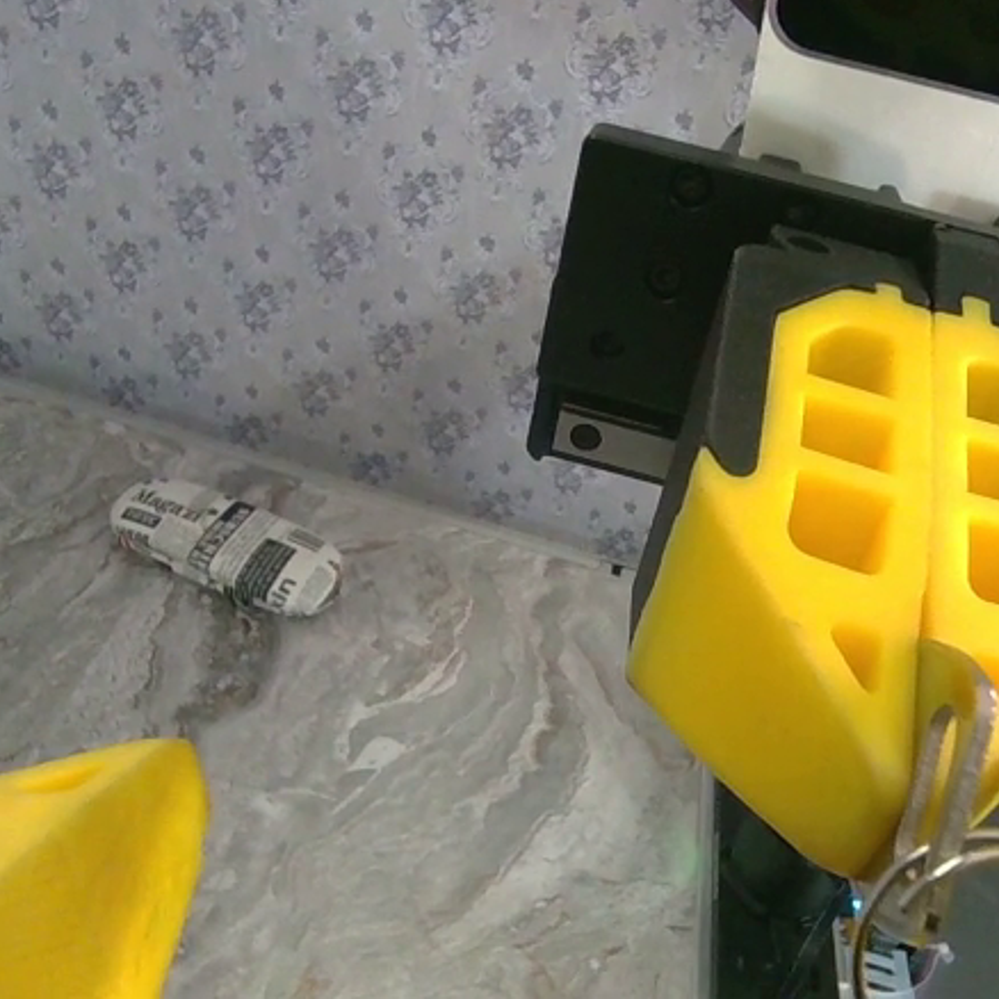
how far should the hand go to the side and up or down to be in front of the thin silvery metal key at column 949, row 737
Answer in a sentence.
Getting the TCP in line with the thin silvery metal key at column 949, row 737 takes 3.0 centimetres right and 1.7 centimetres up.
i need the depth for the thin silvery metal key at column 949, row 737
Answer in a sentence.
By my estimate, the thin silvery metal key at column 949, row 737 is 7.6 centimetres from the camera.
